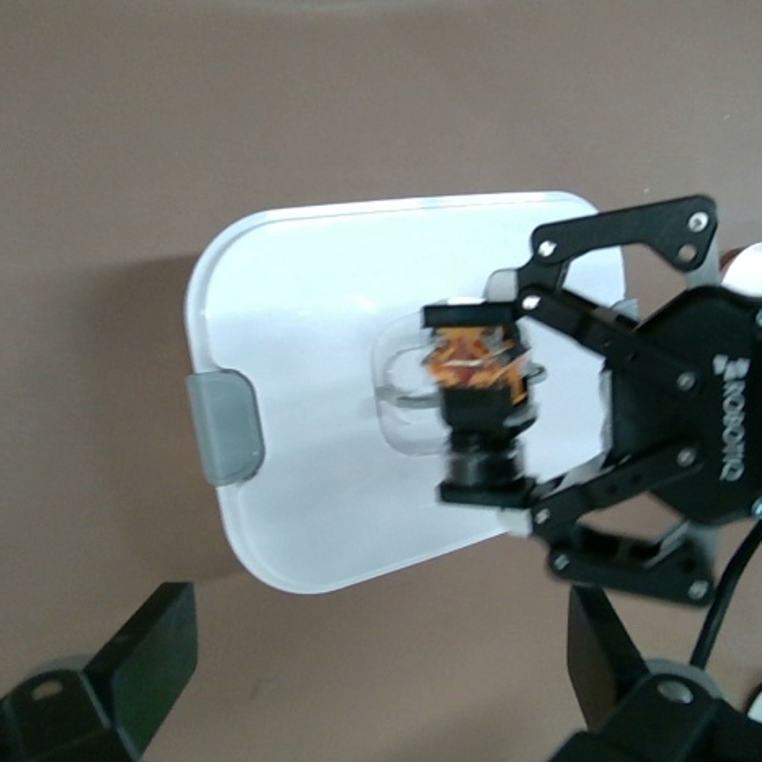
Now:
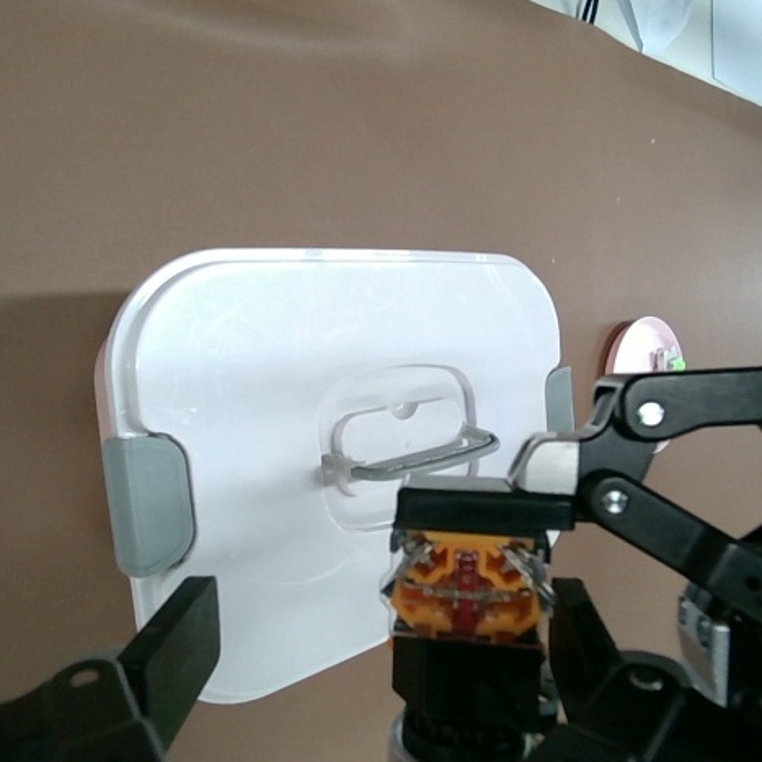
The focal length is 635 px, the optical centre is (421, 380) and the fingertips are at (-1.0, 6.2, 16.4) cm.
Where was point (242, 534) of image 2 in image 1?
[305, 452]
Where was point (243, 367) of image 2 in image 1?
[299, 312]
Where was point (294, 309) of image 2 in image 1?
[344, 258]
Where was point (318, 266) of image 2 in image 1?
[366, 218]
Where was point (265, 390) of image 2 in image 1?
[319, 331]
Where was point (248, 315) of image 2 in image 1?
[303, 266]
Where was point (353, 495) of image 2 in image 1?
[407, 423]
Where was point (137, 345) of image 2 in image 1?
[206, 295]
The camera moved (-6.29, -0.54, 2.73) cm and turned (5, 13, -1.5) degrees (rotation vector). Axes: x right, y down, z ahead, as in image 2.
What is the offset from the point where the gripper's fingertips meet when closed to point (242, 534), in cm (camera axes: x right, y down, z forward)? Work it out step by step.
In image 1: (305, 452)
Lens distortion: small
Corrected for the turn = (305, 452) rotated by (-5, -13, 1.5) degrees = (141, 511)
Disparity in x = 141 − 242 = -101 px
Pixels from centre = 141 − 421 = -280 px
Depth = (focal length × move right − pixels from centre × move ahead) / disparity = (635 × (-6.29) − (-280) × 2.73) / (-101) = (-3994.15 − (-764.4)) / (-101) = -3229.75 / (-101) = 32.0 cm
Right of the camera = (x − centre x) × depth / focal length = (242 − 421) × 32.0 / 635 = -9.0 cm
Down from the camera = (y − centre y) × depth / focal length = (534 − 380) × 32.0 / 635 = 7.8 cm
From the fingertips = (right, down, depth) − fingertips = (-9.0, 7.8, 32.0) − (-1.0, 6.2, 16.4) = (-8.0, 1.6, 15.6) cm
Between the fingers? no
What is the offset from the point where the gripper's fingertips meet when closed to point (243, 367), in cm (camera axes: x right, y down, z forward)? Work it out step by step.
In image 1: (299, 312)
Lens distortion: small
Corrected for the turn = (299, 312) rotated by (-5, -13, 1.5) degrees = (142, 360)
Disparity in x = 142 − 243 = -101 px
Pixels from centre = 142 − 421 = -279 px
Depth = (focal length × move right − pixels from centre × move ahead) / disparity = (635 × (-6.29) − (-279) × 2.73) / (-101) = (-3994.15 − (-761.67)) / (-101) = -3232.48 / (-101) = 32.0 cm
Right of the camera = (x − centre x) × depth / focal length = (243 − 421) × 32.0 / 635 = -9.0 cm
Down from the camera = (y − centre y) × depth / focal length = (367 − 380) × 32.0 / 635 = -0.7 cm
From the fingertips = (right, down, depth) − fingertips = (-9.0, -0.7, 32.0) − (-1.0, 6.2, 16.4) = (-8.0, -6.9, 15.6) cm
Between the fingers? no
